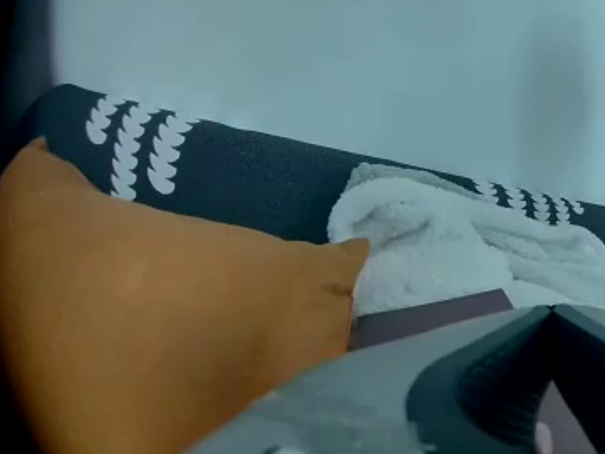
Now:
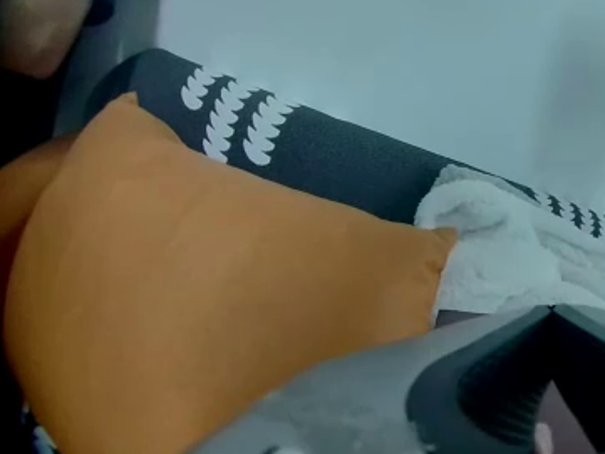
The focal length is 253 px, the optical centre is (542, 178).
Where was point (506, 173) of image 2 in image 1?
[441, 165]
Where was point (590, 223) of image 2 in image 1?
[545, 209]
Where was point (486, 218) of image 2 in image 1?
[407, 221]
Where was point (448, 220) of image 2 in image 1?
[364, 229]
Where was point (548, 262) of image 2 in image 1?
[496, 260]
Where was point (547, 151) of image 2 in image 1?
[484, 136]
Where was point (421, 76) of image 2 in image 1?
[325, 66]
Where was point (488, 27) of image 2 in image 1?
[397, 1]
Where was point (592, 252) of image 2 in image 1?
[547, 241]
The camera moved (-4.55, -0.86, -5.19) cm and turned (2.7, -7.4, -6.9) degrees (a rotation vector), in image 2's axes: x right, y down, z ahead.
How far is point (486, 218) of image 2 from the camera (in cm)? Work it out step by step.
Same point in image 1: (407, 221)
Lens distortion: too large to triangulate
Estimated depth ≈ 33.2 cm
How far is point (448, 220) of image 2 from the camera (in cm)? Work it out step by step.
Same point in image 1: (364, 229)
Lens distortion: too large to triangulate
Estimated depth ≈ 32.2 cm
